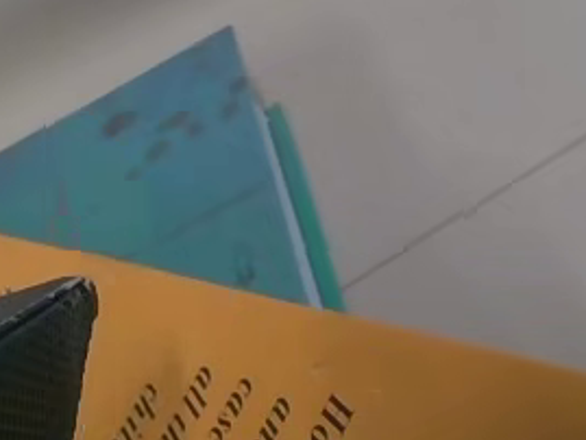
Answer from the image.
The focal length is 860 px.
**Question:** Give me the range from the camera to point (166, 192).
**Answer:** ~20.3 centimeters

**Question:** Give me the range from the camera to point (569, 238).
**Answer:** ~17.2 centimeters

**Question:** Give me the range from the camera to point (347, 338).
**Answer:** ~11.3 centimeters

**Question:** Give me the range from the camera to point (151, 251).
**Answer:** ~19.3 centimeters

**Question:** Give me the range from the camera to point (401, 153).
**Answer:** ~20.9 centimeters

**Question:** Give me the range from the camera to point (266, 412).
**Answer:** ~11.1 centimeters

